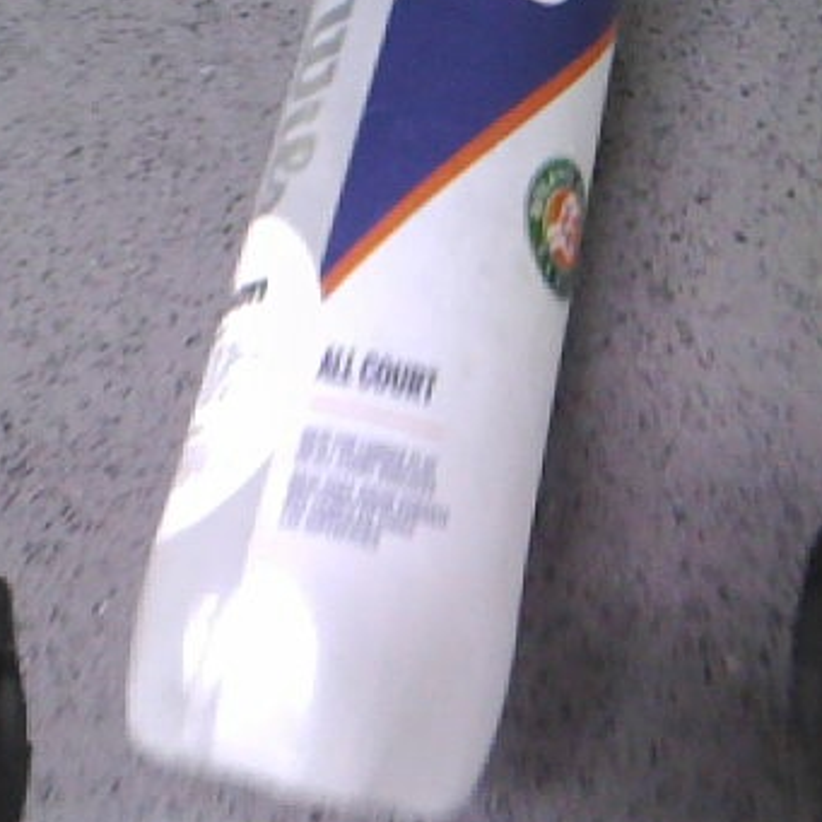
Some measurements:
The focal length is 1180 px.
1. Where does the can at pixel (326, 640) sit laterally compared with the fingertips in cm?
Left 1.4 cm.
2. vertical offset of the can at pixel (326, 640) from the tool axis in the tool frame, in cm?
Down 5.3 cm.
